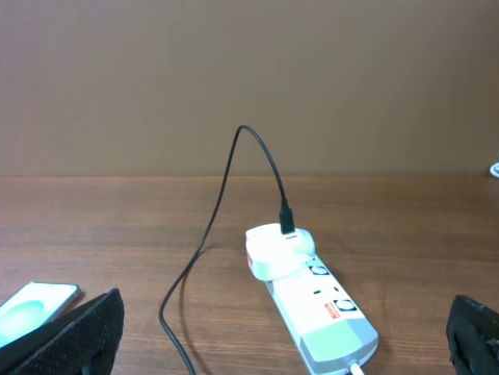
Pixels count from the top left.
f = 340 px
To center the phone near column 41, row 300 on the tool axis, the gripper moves 10.2 inches to the left and 7.3 inches down.
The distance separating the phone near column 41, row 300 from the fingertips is 14.8 inches.
